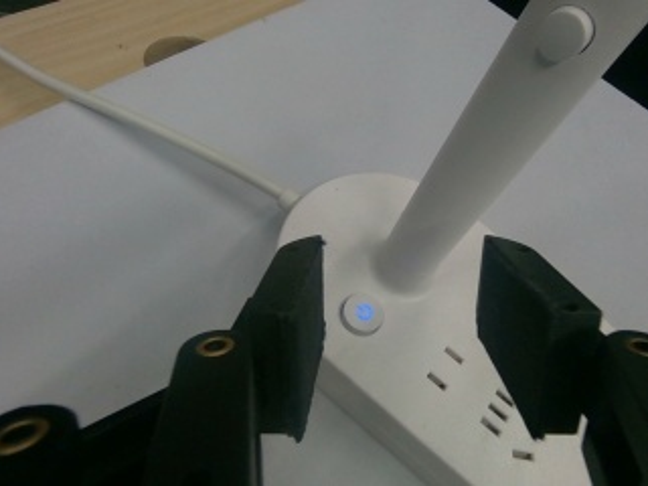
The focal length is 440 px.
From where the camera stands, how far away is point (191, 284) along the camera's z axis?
0.627 ft

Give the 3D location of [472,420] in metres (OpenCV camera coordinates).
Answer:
(0.053, 0.063, 0.151)

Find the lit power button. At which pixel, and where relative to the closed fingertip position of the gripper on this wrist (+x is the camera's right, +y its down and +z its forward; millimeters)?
[361, 312], offset (-6, 18, 51)

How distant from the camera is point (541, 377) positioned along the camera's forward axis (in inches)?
2.85

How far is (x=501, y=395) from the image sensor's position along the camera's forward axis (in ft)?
0.517

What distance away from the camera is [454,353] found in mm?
163

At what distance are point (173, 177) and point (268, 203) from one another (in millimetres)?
46

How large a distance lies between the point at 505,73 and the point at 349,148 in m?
0.157

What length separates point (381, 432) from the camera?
0.162 m

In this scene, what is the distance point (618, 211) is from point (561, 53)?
232 mm

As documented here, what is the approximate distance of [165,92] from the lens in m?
0.243

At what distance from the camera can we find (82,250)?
7.50 inches

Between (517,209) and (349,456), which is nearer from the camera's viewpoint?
(349,456)

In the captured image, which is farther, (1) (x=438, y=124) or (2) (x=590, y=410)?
(1) (x=438, y=124)

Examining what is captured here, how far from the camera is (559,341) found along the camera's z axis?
6.9 cm

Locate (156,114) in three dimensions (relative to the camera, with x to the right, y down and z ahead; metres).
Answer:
(-0.086, -0.066, 0.235)

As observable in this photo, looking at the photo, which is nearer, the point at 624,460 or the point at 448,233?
the point at 624,460

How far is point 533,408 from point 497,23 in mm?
360
